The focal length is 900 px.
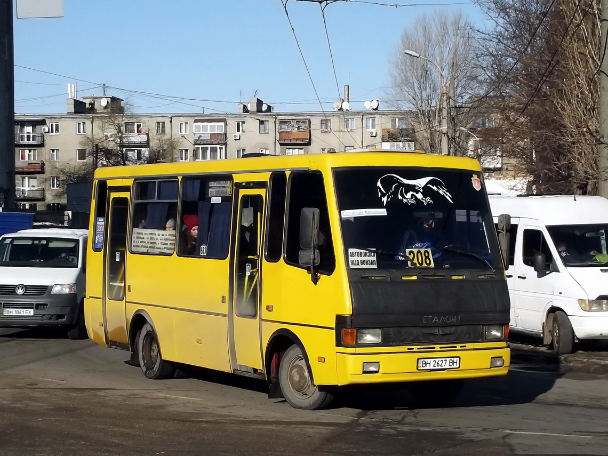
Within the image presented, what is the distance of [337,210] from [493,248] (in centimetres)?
165

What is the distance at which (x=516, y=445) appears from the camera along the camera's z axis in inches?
278

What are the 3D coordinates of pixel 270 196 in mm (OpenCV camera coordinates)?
(-334, -315, 8977)

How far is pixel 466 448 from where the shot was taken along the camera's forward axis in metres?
6.91

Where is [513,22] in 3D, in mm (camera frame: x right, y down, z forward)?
(6174, -6071, 26422)

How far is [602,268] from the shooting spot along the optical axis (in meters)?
13.5

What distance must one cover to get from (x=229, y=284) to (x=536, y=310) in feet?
21.4

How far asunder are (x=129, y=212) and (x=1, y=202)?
21850mm

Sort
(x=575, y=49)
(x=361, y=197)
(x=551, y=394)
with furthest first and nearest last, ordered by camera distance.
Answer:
1. (x=575, y=49)
2. (x=551, y=394)
3. (x=361, y=197)

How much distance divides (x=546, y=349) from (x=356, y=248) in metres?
7.45

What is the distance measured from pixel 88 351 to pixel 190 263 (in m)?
4.66

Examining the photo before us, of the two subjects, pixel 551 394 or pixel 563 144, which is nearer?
pixel 551 394

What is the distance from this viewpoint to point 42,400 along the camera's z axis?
927 cm

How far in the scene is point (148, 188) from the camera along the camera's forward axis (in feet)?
37.0

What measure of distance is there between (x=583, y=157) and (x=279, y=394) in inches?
553

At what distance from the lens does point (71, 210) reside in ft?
184

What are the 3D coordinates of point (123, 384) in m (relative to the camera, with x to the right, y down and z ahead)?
(-2.13, 1.85, 10.57)

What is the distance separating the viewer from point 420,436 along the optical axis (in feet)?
24.3

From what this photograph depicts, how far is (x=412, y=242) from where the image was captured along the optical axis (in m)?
8.24

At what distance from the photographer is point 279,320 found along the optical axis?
8.61 metres

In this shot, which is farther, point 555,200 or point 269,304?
point 555,200

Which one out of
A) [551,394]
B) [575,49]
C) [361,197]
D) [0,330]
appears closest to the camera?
[361,197]

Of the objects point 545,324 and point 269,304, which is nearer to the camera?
point 269,304
